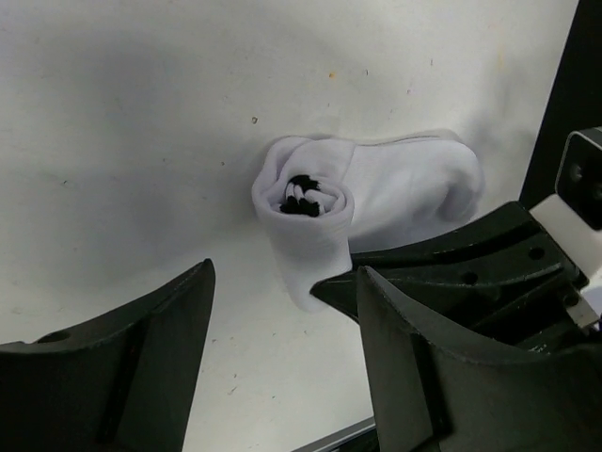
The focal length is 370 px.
<question>I need to know: is the spot at 306,370 nearer the camera than the spot at 321,286 is?</question>
<answer>No.</answer>
<question>Which lies at a shorter distance from the camera: the spot at 88,115 or the spot at 224,273?</question>
<answer>spot at 88,115</answer>
<question>From where this photo was taken, how far away is the spot at 189,151, in cm?</question>
<answer>14.8</answer>
